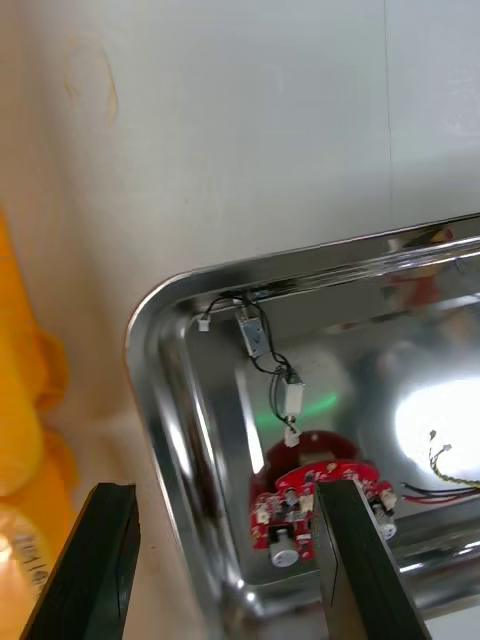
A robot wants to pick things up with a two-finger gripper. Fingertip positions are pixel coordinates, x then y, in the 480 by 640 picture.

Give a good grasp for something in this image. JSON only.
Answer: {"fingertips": [[262, 392], [314, 398]]}

